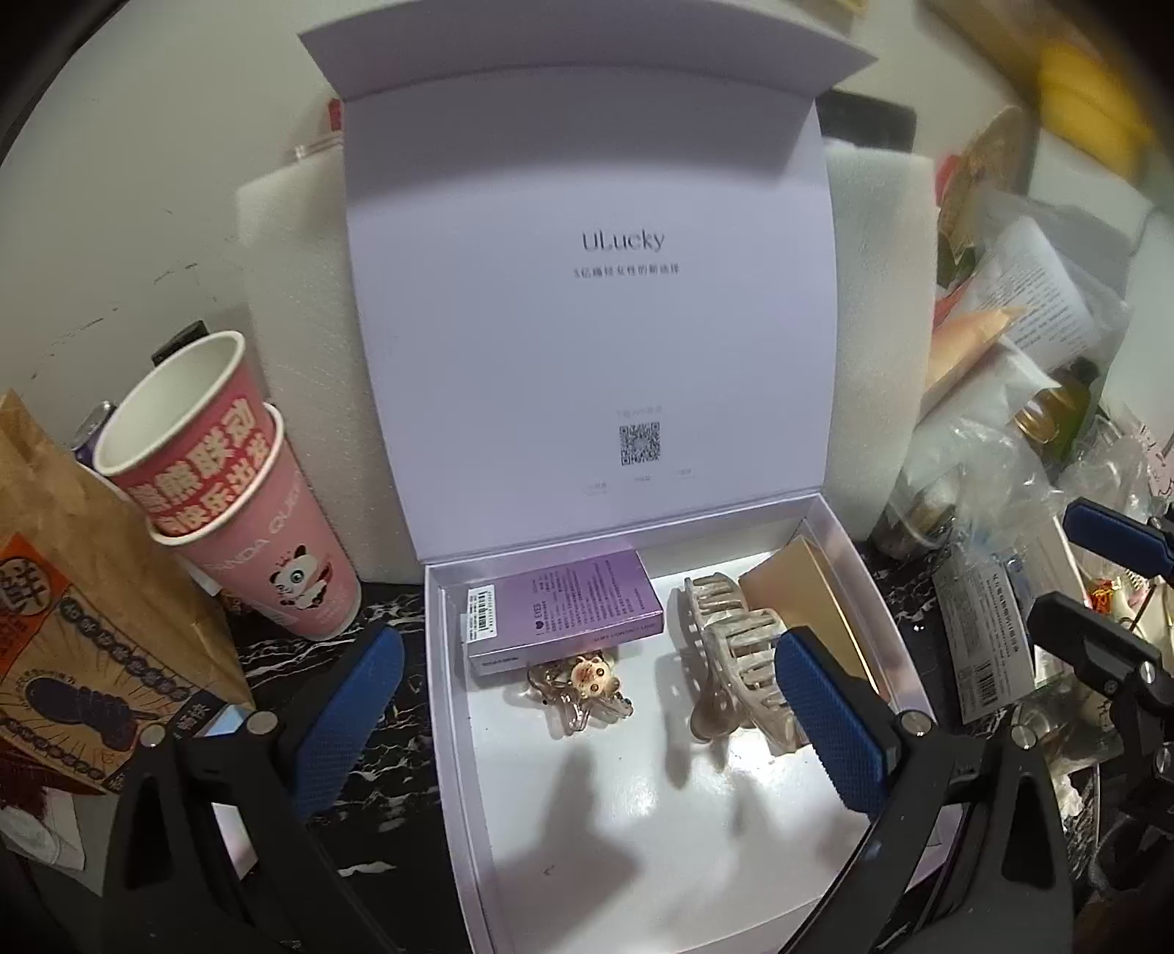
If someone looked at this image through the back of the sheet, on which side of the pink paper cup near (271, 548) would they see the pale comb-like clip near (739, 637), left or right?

left

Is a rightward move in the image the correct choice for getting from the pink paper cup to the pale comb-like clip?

yes

